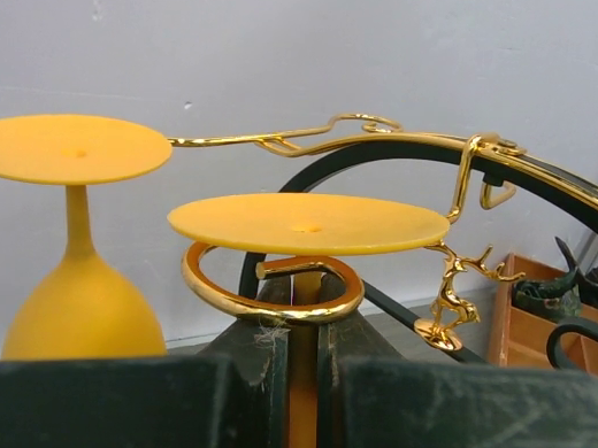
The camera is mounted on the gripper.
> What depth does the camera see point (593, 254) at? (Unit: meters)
Estimated at 0.762 meters.
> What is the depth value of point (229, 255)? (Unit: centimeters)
It's 45.7 centimeters away.
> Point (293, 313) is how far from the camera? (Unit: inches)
Close to 3.8 inches.
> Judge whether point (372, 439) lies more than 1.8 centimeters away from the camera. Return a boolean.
true
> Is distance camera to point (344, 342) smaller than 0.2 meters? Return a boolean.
true
